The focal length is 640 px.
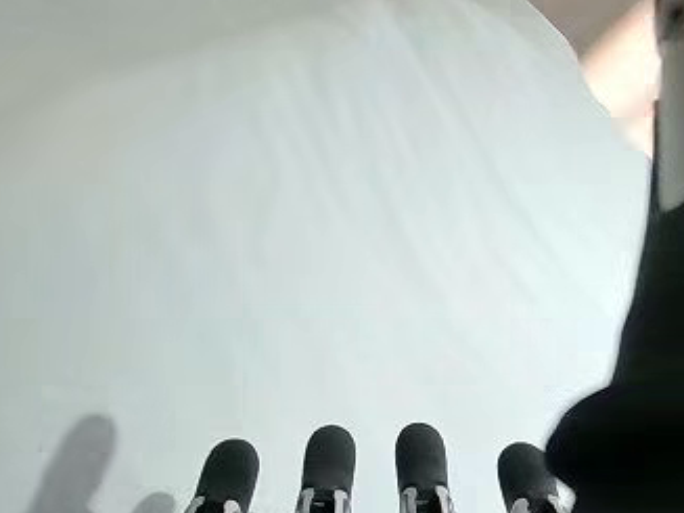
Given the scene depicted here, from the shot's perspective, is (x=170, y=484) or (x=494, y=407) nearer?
(x=170, y=484)

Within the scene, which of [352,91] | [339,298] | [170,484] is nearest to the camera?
[170,484]

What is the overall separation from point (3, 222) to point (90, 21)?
1.029 ft

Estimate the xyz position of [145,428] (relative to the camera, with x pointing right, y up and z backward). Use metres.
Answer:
(-0.085, -0.076, -0.280)

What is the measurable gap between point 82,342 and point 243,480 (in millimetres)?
188

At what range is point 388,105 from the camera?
0.576 metres

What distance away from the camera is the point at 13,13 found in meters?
0.526

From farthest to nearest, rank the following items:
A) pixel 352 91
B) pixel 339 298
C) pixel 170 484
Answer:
pixel 352 91 > pixel 339 298 > pixel 170 484

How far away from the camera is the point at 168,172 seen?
378mm

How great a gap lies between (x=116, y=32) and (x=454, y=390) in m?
0.434

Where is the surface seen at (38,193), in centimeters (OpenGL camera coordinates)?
(-15.4, 3.1, -34.1)

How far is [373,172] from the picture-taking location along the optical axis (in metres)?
0.493

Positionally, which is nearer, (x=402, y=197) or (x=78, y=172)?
(x=78, y=172)

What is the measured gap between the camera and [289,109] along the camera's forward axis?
47.9 cm

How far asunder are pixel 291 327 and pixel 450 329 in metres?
0.126

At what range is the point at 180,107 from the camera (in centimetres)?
41.9

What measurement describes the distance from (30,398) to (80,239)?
8.7 cm

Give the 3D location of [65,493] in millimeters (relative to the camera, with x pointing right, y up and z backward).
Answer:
(-110, -95, -257)

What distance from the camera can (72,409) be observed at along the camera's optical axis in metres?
0.277

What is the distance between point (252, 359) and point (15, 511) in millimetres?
119

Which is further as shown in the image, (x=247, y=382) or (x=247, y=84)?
(x=247, y=84)

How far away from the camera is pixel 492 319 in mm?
460

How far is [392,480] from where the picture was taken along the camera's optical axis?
1.033ft
